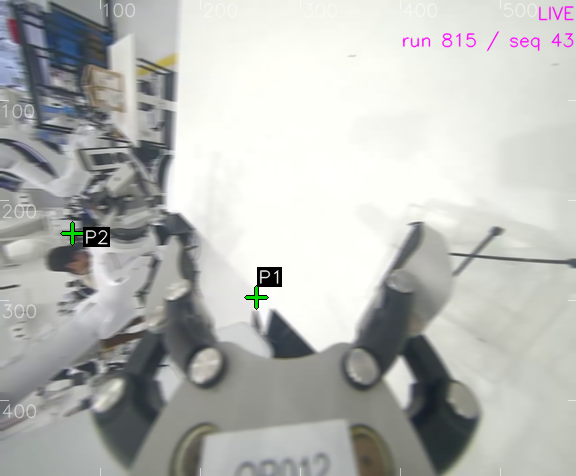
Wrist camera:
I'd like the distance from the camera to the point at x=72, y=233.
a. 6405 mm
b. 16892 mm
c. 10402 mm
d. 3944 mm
d. 3944 mm
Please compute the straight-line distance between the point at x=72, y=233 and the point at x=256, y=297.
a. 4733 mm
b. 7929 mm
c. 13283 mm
a. 4733 mm
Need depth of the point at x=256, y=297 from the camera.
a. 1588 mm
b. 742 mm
a. 1588 mm
